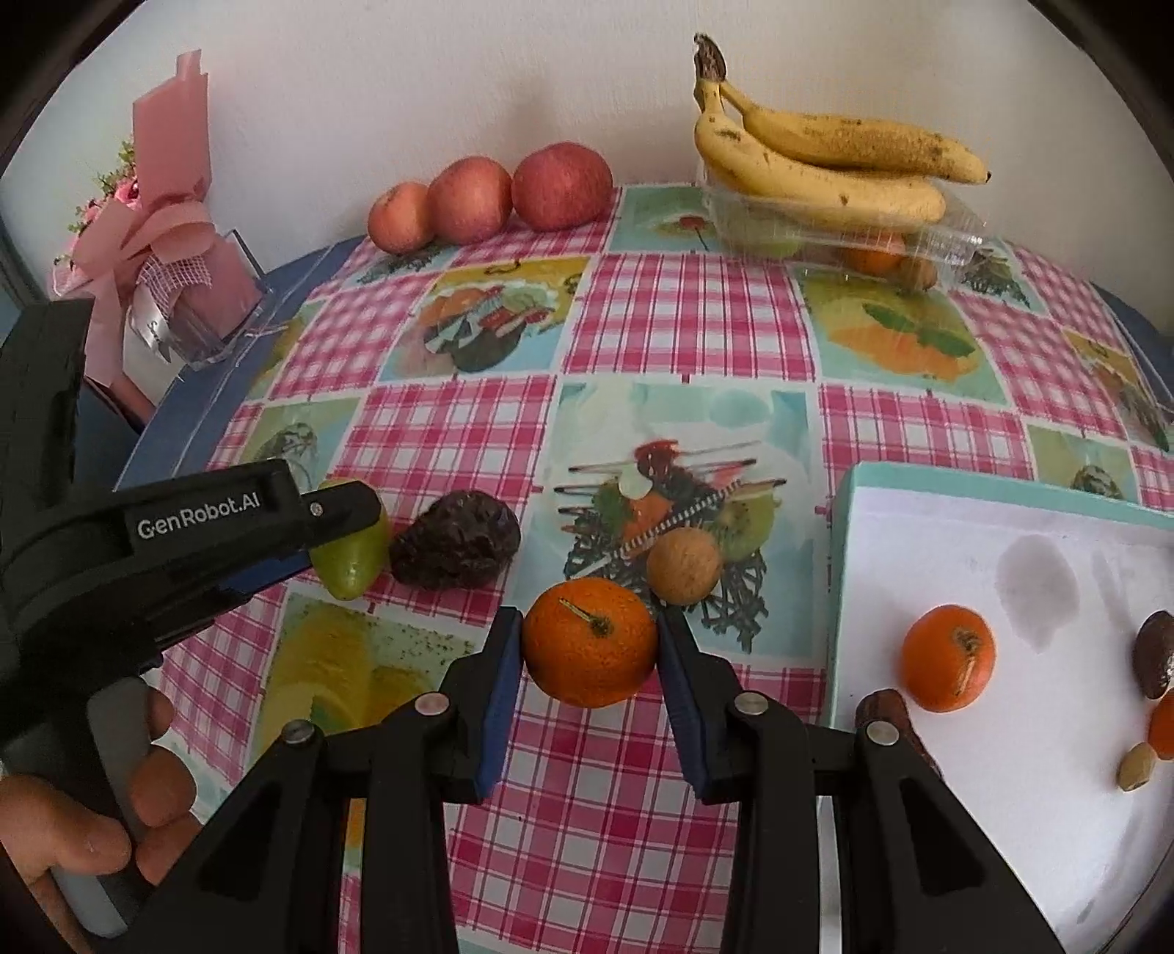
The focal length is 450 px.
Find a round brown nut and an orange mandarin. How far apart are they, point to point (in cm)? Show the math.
Round brown nut: at (684, 567), depth: about 14.3 cm
Orange mandarin: at (591, 641), depth: about 10.5 cm
Gap across the image: about 3.3 cm
Depth gap = 14.3 - 10.5 = 3.8 cm
Distance = sqrt(gap across the image^2 + depth gap^2) = sqrt(3.3^2 + 3.8^2) = 5.0 cm
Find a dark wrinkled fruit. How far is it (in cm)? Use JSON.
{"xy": [456, 541], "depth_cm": 15.5}
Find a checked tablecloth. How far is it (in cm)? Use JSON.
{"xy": [588, 793], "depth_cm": 13.1}
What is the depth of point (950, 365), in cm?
17.2
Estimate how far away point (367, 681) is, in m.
0.166
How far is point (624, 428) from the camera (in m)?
0.197
